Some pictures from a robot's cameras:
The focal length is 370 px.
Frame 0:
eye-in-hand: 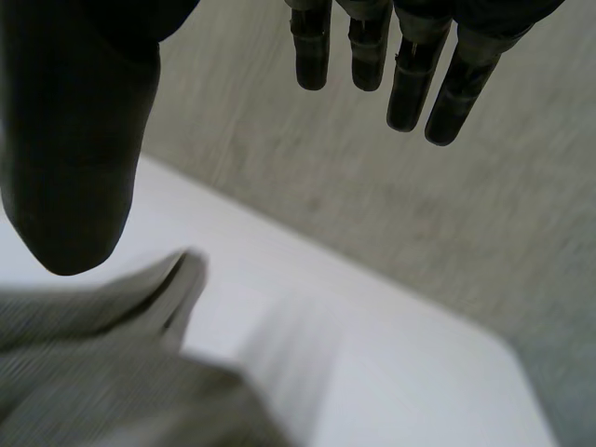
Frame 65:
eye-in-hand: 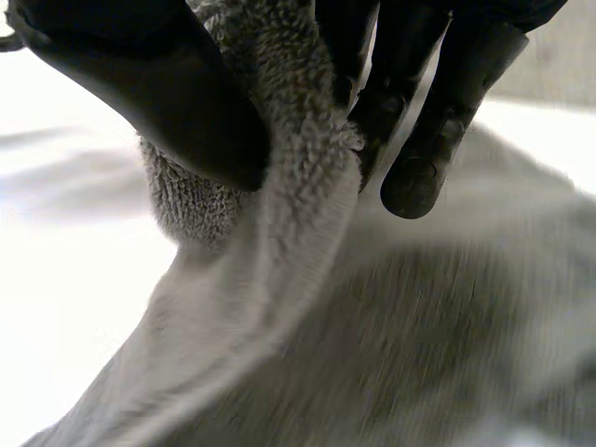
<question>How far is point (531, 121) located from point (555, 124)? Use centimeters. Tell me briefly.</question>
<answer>Measured point to point, point (531, 121) and point (555, 124) are 3.0 centimetres apart.</answer>
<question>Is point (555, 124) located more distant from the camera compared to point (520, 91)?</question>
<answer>No</answer>
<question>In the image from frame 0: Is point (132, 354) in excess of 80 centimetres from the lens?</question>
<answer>No</answer>
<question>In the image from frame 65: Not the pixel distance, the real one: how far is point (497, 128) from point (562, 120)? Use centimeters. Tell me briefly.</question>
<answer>Between point (497, 128) and point (562, 120), the distance is 12.4 centimetres.</answer>
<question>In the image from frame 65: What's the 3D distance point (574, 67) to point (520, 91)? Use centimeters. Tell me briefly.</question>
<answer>The estimated distance from point (520, 91) to point (574, 67) is 7.3 centimetres.</answer>
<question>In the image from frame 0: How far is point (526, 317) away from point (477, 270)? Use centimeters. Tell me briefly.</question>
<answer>Point (526, 317) and point (477, 270) are 12.4 centimetres apart.</answer>
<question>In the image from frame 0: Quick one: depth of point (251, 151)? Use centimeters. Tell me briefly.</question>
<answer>From where the picture was taken, point (251, 151) is about 71.3 centimetres away.</answer>
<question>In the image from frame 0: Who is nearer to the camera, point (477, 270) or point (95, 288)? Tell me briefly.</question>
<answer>Depth-wise, of point (477, 270) and point (95, 288), the nearer is point (95, 288).</answer>
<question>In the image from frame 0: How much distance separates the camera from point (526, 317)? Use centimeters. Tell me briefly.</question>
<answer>The camera is separated from point (526, 317) by 65.9 centimetres.</answer>
